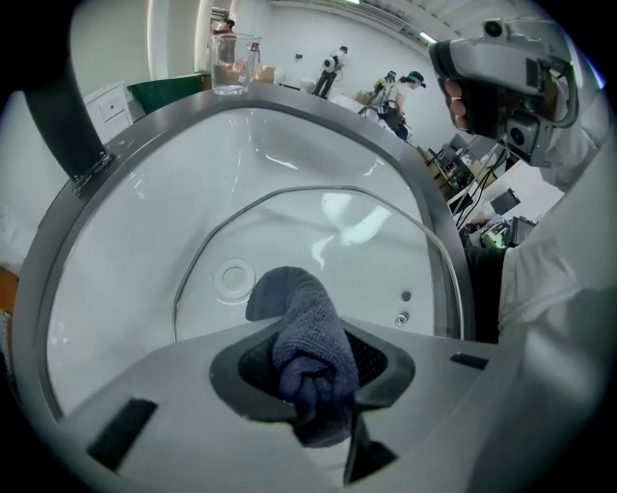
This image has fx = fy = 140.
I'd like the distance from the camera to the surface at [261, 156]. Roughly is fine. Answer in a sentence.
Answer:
It's about 0.22 metres away.
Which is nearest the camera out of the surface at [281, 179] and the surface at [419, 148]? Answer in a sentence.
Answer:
The surface at [281, 179] is closest.
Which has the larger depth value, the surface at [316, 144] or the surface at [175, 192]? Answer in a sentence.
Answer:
The surface at [316, 144] is farther.
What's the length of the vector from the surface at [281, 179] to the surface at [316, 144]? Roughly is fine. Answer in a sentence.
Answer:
I get 0.08 metres.
